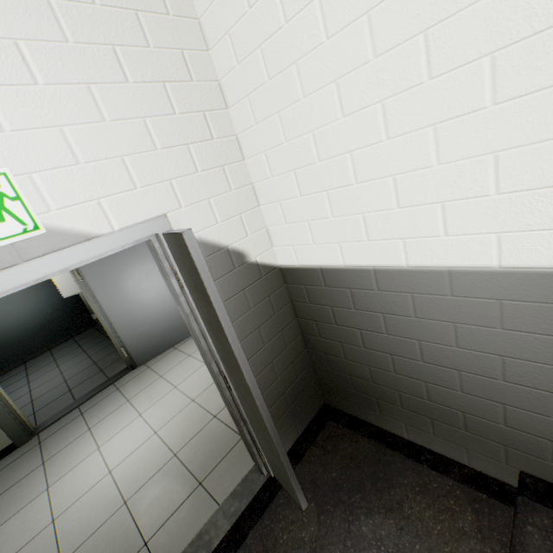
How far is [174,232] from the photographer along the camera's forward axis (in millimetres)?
1340

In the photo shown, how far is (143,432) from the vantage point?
3164 mm

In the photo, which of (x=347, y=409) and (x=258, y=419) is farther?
(x=347, y=409)

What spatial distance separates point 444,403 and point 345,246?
1.20 metres

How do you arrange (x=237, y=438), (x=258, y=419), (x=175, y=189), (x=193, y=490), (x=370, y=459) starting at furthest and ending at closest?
(x=237, y=438) > (x=193, y=490) > (x=370, y=459) > (x=258, y=419) > (x=175, y=189)

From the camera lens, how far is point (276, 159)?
1.80 metres

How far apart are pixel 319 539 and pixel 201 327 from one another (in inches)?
61.5

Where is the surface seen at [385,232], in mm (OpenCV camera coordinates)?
(605, -242, 1531)

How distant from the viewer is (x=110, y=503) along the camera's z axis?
8.12 ft

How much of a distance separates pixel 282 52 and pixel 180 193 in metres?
0.94

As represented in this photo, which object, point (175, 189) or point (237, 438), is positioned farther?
point (237, 438)

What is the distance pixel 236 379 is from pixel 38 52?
6.16 feet

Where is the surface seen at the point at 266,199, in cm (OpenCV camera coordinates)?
(-7, -56, 202)

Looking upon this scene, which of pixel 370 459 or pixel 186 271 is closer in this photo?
pixel 186 271

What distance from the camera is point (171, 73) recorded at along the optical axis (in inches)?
62.8

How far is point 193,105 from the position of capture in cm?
169

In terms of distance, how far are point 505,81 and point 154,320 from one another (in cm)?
480

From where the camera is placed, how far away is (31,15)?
3.85 ft

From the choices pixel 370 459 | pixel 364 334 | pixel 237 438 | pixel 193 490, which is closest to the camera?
pixel 364 334

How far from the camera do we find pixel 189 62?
5.47ft

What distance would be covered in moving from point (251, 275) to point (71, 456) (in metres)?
3.19

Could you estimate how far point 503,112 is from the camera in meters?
1.02

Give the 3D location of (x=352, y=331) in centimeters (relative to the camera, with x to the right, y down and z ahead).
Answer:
(57, 41, 204)
